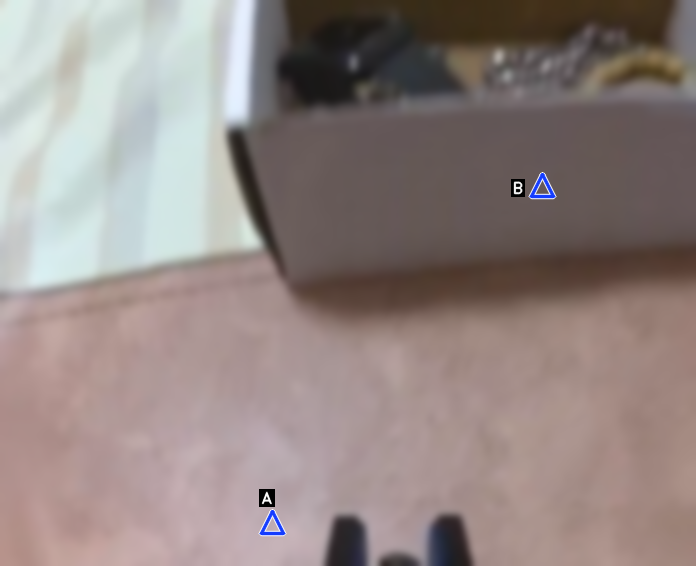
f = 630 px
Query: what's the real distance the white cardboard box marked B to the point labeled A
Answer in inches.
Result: Approximately 4.5 inches.
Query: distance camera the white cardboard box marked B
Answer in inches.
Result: Approximately 6.3 inches.
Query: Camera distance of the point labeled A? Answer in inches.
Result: Approximately 6.2 inches.
